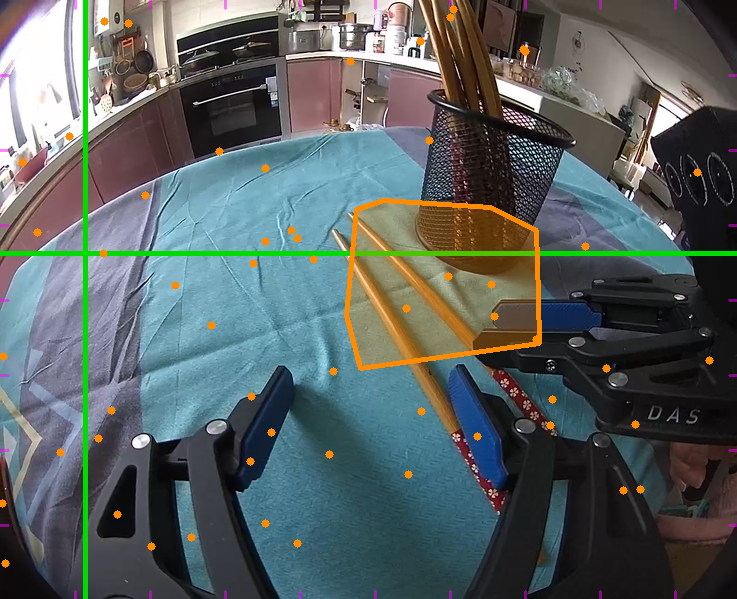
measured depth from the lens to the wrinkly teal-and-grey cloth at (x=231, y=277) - 0.16 meters
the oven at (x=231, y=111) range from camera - 1.61 meters
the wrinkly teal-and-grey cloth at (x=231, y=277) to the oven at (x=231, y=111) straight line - 2.24 meters
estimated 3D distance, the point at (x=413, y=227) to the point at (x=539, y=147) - 0.11 meters
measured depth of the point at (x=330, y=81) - 1.74 meters
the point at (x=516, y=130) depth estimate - 0.10 meters
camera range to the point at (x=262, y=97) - 1.63 meters
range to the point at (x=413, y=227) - 0.20 meters
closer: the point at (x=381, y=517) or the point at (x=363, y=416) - the point at (x=381, y=517)
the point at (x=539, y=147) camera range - 0.10 meters
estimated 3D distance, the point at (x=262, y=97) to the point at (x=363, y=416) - 2.33 meters
